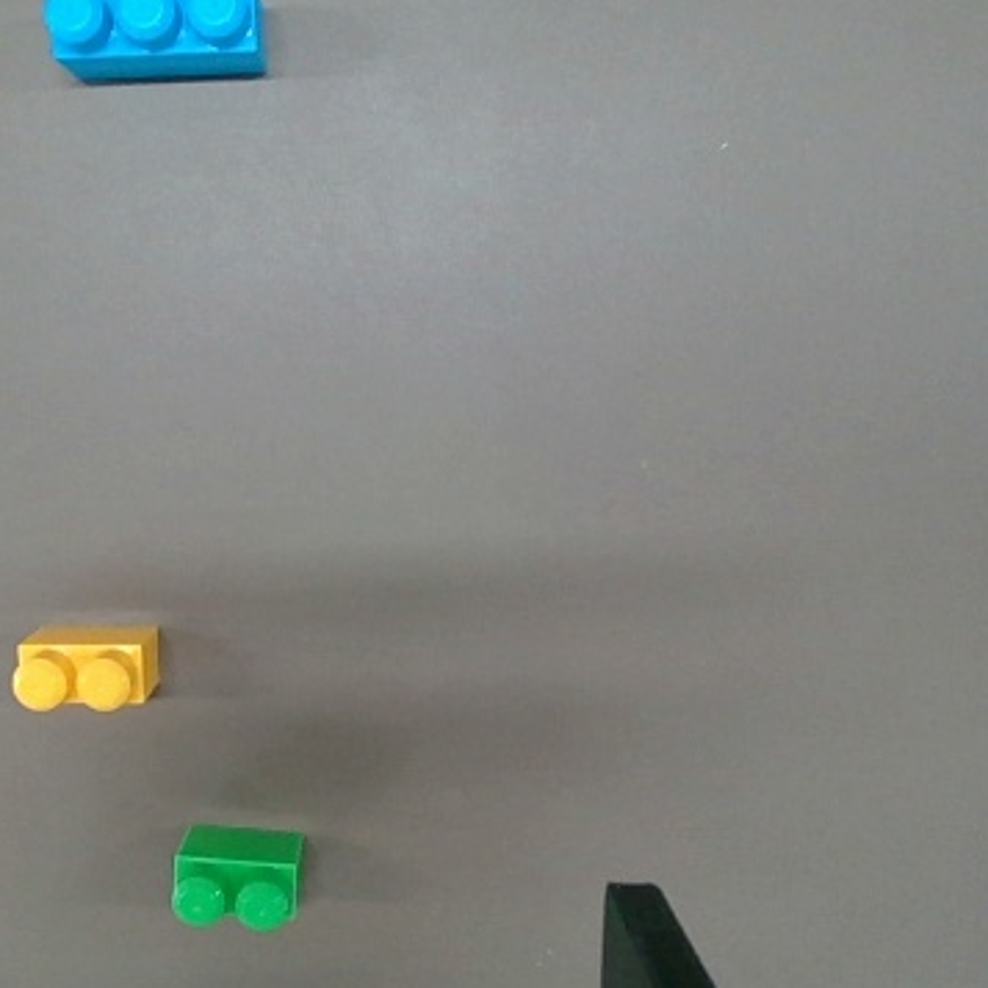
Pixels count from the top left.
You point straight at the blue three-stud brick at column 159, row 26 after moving 7.9 centimeters left and 24.5 centimeters up.
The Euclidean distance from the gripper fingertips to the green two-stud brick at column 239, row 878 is 39.7 centimeters.
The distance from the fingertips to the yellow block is 37.1 centimeters.
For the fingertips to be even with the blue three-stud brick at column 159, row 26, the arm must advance 33.2 centimeters.
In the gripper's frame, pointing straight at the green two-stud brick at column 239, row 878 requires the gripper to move down.
